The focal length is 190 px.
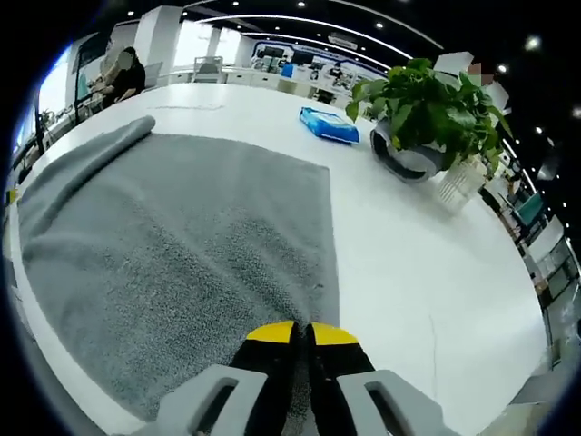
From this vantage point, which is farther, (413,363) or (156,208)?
(156,208)

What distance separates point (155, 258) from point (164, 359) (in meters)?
0.076

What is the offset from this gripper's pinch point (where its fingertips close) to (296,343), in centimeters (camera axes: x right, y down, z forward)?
(-1.3, 0.5, -3.6)

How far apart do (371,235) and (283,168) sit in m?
0.141

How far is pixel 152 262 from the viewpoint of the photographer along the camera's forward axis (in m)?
0.113

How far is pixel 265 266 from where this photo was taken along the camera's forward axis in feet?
0.458

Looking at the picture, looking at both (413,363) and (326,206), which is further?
(326,206)

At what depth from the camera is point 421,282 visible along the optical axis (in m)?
0.172

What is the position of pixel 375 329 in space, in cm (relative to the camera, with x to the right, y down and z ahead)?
(6.0, 7.6, 12.8)

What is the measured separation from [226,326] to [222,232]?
0.078 m

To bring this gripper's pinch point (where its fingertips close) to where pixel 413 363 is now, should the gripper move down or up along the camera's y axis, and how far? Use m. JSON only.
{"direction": "down", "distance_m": 0.054}

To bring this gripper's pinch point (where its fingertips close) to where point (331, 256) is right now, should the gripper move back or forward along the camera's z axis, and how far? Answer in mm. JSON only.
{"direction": "forward", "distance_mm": 39}

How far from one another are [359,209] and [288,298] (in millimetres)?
151

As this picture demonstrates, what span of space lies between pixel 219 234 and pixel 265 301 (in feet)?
0.220

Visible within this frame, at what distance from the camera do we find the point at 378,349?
11.6 centimetres

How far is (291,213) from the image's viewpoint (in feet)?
0.625

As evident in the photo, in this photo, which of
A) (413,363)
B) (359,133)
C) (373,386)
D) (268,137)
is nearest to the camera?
(373,386)

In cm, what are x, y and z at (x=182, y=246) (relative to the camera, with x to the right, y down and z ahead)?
(-9.1, 1.1, 13.0)

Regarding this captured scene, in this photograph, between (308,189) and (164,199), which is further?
(308,189)

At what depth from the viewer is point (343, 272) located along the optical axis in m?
0.159

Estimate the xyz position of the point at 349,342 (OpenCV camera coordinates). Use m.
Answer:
(0.025, 0.054, 0.080)

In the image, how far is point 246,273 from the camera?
132mm

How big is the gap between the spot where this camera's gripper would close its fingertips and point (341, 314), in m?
0.022

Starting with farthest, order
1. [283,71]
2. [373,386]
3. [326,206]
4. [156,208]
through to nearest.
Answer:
[283,71] → [326,206] → [156,208] → [373,386]

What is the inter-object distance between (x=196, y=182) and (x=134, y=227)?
0.281ft

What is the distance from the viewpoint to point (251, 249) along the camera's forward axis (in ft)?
0.483

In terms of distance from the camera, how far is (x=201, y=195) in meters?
0.173
